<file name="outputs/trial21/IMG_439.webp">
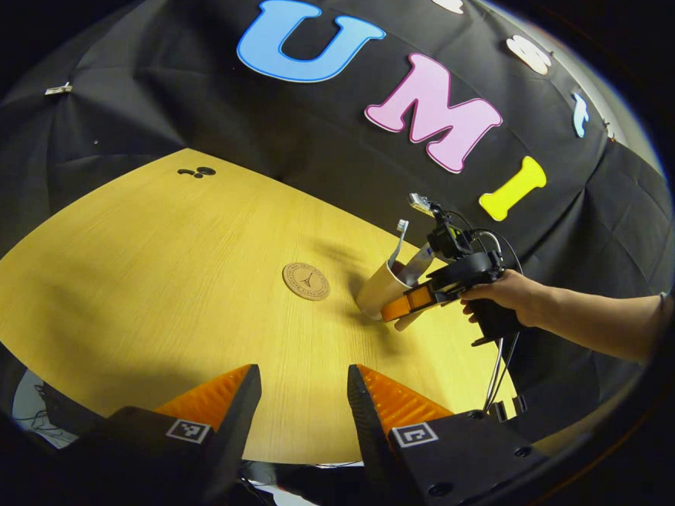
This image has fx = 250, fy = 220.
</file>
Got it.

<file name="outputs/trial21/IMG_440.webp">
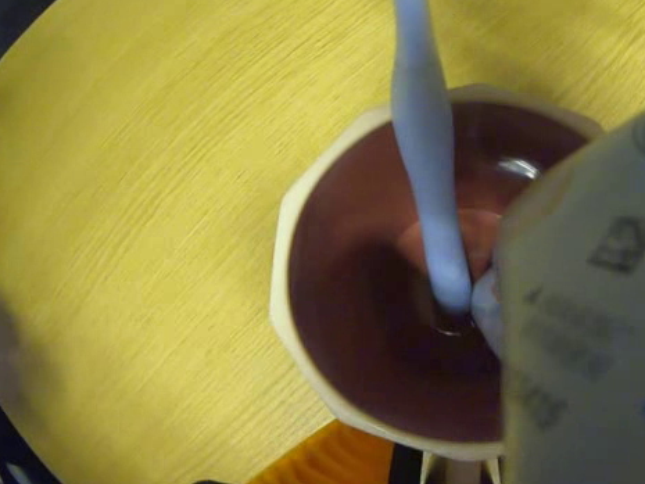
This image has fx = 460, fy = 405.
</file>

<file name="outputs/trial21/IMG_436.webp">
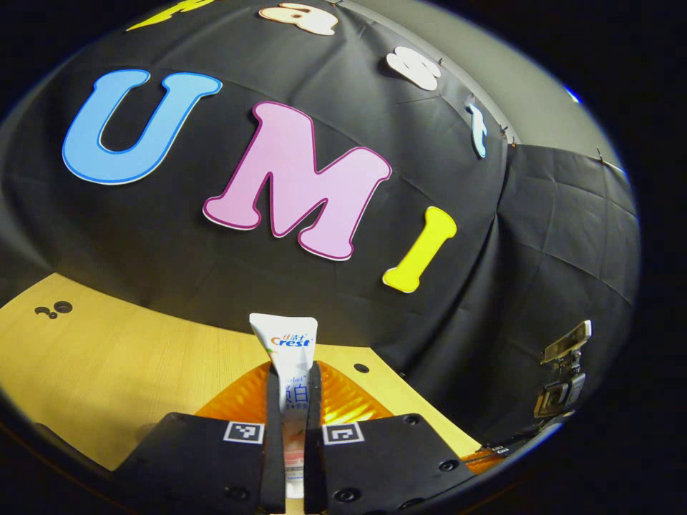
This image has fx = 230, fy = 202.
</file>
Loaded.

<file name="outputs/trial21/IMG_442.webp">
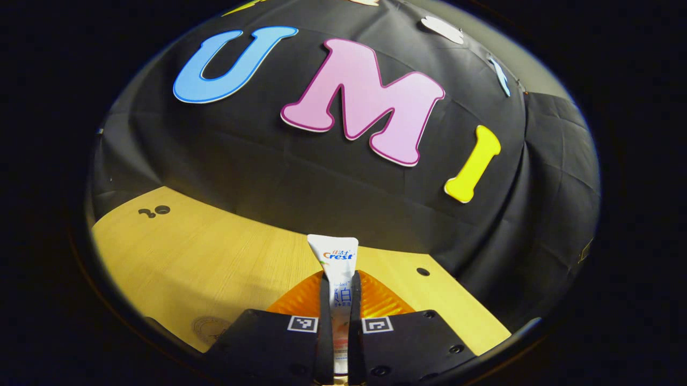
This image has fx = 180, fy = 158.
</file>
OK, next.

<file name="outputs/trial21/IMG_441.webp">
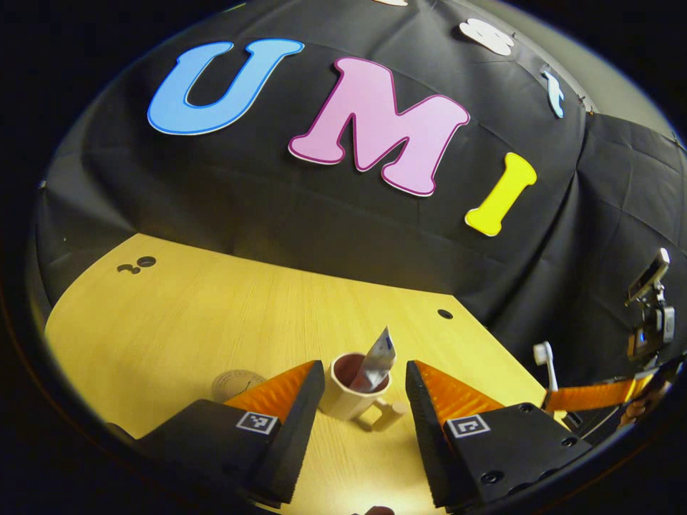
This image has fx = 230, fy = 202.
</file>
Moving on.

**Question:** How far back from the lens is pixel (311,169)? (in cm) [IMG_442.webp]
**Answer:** approx. 39.4 centimeters

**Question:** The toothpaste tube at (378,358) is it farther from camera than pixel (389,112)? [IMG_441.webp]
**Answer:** no

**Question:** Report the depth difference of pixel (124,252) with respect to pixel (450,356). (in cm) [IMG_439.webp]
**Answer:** approx. -20.8 centimeters

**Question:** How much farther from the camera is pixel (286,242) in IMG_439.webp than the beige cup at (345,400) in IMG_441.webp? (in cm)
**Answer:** 26.6 centimeters

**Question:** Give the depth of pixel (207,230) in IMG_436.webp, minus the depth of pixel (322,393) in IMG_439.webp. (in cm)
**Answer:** 14.2 centimeters

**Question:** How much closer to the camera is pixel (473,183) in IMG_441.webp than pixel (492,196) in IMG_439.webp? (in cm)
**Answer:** 19.7 centimeters

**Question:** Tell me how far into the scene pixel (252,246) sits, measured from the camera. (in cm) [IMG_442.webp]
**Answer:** approx. 34.3 centimeters

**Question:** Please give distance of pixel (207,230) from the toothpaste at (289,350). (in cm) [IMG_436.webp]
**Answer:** approx. 38.9 centimeters

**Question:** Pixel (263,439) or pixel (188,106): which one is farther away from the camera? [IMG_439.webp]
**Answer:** pixel (188,106)

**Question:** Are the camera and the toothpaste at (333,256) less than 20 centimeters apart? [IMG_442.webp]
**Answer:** yes

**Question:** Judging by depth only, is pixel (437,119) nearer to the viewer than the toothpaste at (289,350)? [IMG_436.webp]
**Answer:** no

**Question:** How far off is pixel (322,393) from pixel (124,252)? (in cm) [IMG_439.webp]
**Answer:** approx. 34.9 centimeters

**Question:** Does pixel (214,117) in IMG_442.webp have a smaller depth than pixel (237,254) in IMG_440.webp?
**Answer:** no

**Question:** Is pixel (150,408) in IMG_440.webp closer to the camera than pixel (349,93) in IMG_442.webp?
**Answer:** yes

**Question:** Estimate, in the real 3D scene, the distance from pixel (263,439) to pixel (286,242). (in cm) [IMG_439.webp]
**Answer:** approx. 39.6 centimeters

